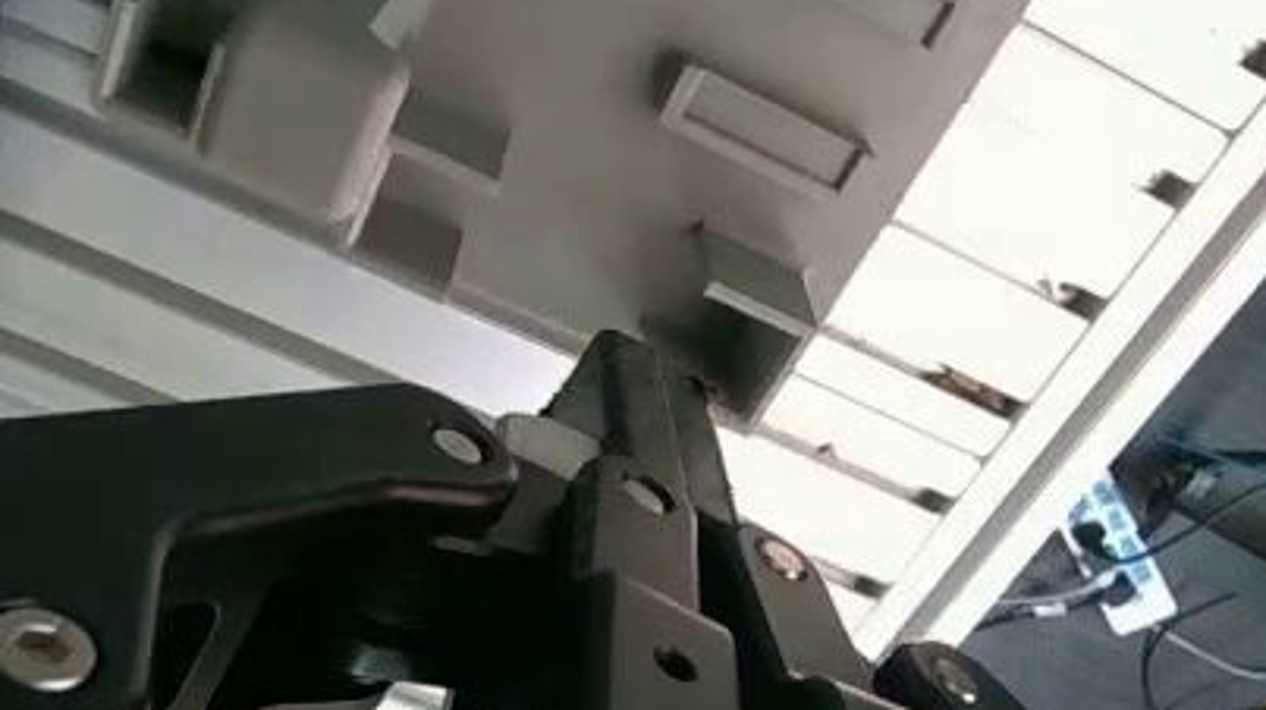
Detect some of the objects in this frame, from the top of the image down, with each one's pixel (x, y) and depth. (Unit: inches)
gray plastic panel: [752, 130], 13.1 in
white power strip: [1151, 601], 55.2 in

